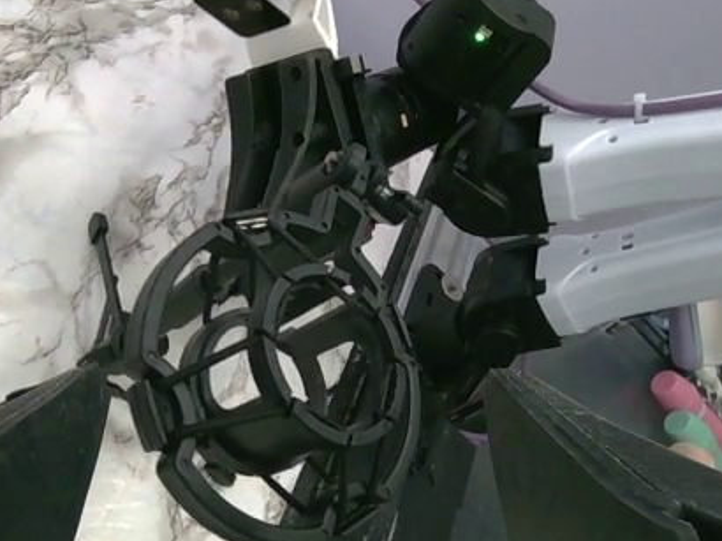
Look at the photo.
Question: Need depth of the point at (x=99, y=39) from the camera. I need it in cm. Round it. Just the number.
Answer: 54

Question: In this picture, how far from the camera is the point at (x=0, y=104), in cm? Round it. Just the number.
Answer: 45

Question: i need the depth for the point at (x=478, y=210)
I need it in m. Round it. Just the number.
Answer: 0.44

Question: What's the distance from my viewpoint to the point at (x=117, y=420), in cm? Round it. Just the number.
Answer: 42

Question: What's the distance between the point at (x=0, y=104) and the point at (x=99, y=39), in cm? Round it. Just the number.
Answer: 11

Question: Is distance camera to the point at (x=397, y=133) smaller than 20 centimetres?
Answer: No.

